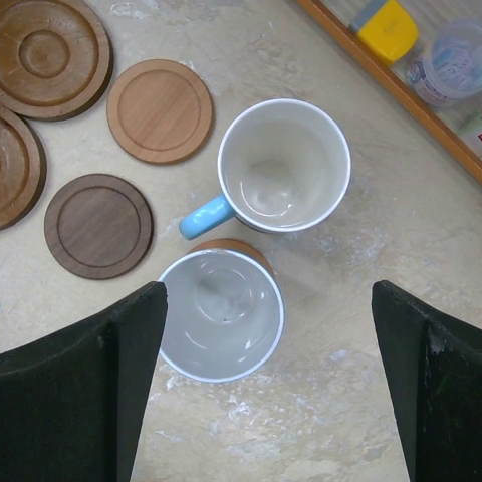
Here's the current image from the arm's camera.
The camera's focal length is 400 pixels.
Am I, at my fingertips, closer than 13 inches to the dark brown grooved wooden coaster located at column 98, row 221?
yes
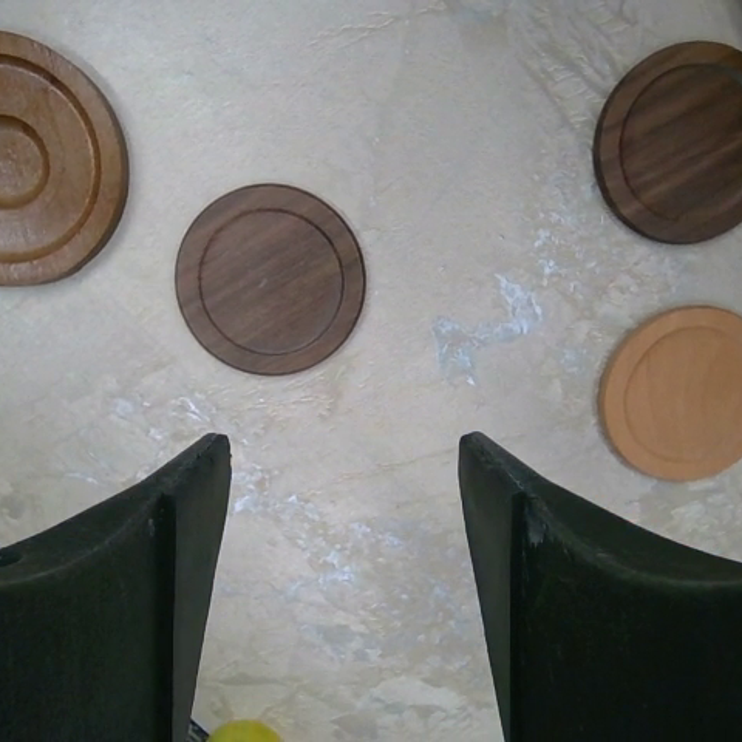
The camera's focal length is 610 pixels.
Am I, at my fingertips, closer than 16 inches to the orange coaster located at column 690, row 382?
yes
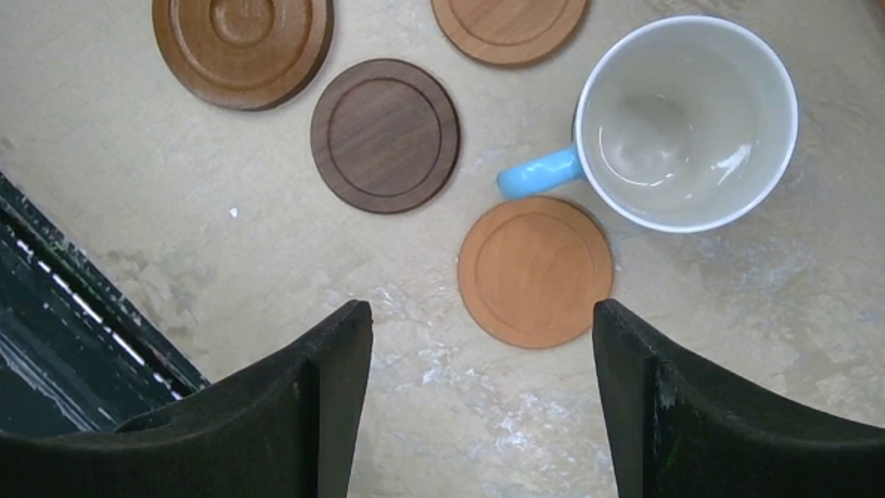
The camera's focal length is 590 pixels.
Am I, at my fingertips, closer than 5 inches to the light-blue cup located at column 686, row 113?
no
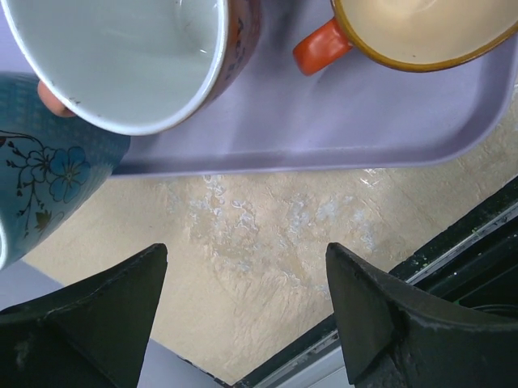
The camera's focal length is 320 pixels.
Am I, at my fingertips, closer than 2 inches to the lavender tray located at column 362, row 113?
no
